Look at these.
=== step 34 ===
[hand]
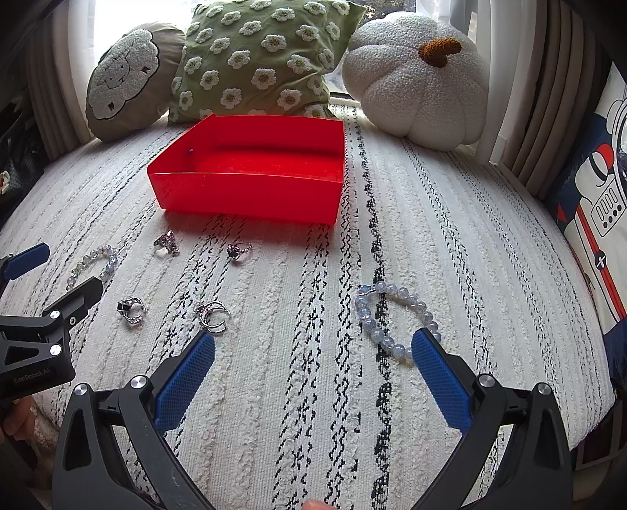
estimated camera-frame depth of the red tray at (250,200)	21.4 centimeters.
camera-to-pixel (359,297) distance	17.8 centimeters.
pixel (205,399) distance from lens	12.7 centimeters.
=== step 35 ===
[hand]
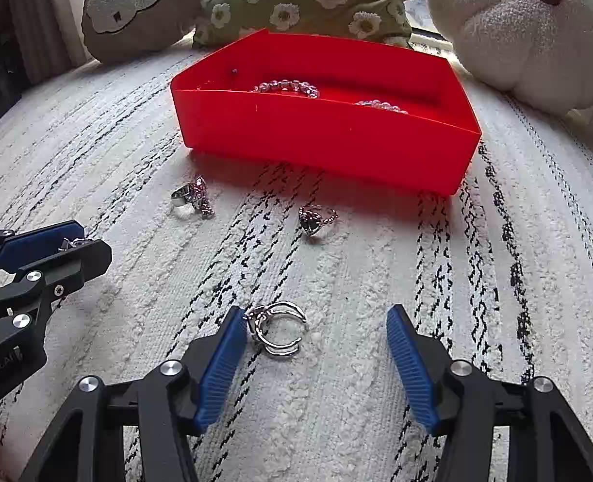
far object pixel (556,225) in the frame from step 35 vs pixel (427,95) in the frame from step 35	Pixel (427,95) in the frame from step 35.
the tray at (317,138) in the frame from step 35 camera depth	17.1 centimeters.
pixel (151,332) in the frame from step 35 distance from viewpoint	12.4 centimeters.
